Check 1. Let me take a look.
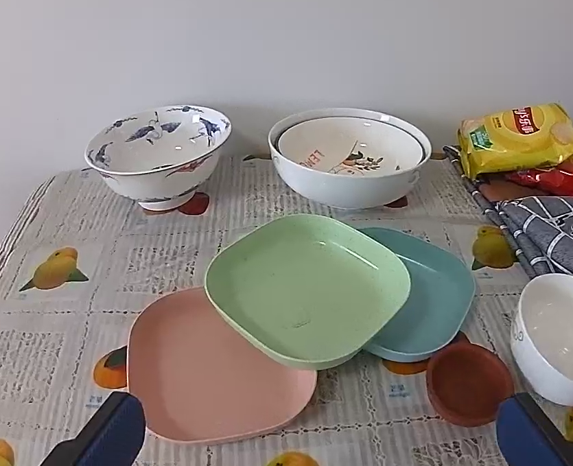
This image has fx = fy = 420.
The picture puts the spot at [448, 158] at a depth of 61 centimeters.
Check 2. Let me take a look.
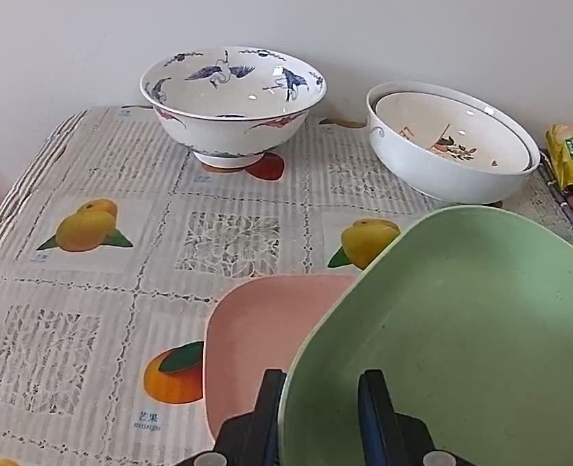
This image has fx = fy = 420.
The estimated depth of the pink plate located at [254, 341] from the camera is 26 centimeters.
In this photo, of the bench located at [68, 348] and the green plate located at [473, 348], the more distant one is the bench.
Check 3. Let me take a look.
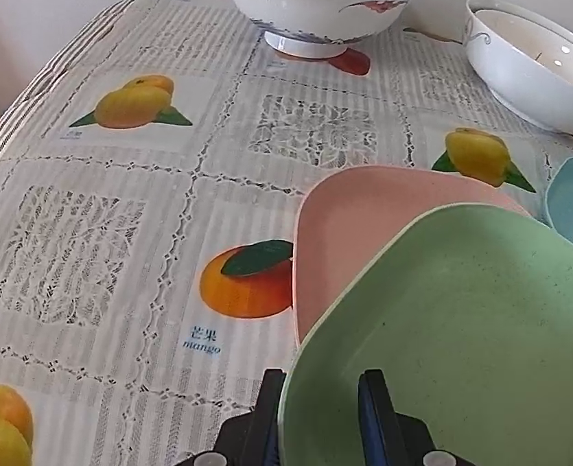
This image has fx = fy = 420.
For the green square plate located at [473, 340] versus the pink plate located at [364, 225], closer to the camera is the green square plate.
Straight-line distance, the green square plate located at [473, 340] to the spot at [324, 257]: 8 centimeters.
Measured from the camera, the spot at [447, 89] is 34 centimeters away.
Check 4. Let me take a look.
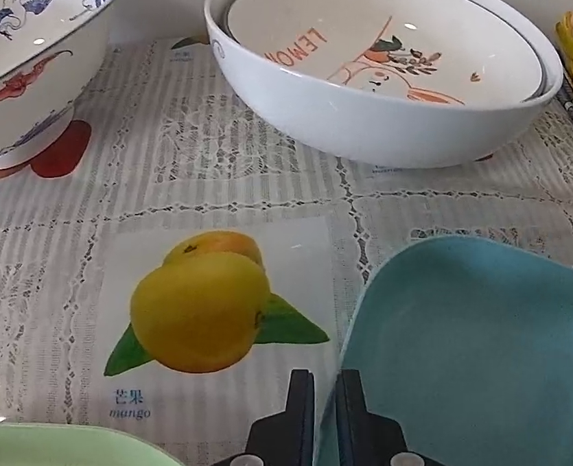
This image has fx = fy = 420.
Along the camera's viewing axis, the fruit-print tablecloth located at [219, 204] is 20 centimeters out.
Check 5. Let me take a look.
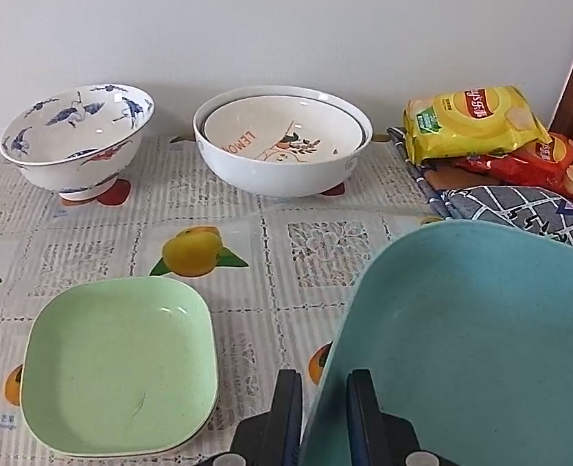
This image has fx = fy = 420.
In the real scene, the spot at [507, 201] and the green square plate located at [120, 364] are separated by 41 centimeters, point to point.
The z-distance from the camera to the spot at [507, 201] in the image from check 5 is 42 centimeters.
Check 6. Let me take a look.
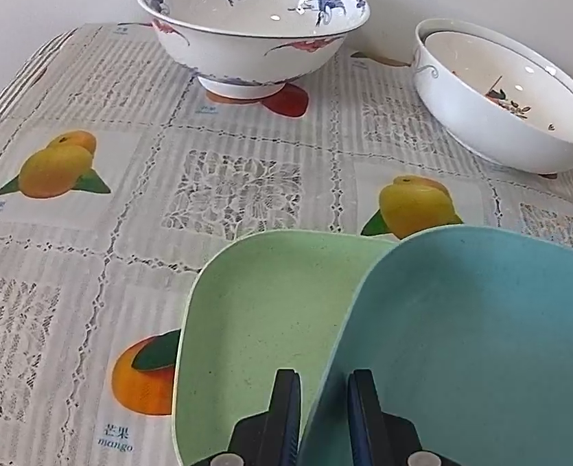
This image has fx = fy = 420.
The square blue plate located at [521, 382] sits 13 centimeters from the camera.
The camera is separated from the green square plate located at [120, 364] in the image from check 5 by 29 centimeters.
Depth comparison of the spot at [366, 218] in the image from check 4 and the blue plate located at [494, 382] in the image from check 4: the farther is the spot at [366, 218] in the image from check 4.
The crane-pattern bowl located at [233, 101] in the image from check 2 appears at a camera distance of 47 centimeters.
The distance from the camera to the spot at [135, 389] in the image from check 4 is 15 centimeters.
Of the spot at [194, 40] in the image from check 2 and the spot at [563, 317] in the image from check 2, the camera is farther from the spot at [194, 40] in the image from check 2.
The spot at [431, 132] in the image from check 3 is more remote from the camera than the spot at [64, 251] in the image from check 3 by 9 centimeters.
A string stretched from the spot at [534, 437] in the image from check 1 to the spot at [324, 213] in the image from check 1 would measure 42 centimeters.
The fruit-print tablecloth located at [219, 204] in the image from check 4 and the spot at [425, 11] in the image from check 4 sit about 20 centimeters from each other.
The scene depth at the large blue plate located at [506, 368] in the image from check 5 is 13 centimeters.
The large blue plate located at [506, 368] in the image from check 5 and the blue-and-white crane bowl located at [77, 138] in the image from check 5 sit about 52 centimeters from each other.
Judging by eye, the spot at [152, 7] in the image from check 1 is 49 centimeters from the camera.
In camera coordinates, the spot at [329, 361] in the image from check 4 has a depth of 16 centimeters.
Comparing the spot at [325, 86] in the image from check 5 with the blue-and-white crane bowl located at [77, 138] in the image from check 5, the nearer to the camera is the blue-and-white crane bowl located at [77, 138] in the image from check 5.
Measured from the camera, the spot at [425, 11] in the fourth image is 26 centimeters away.
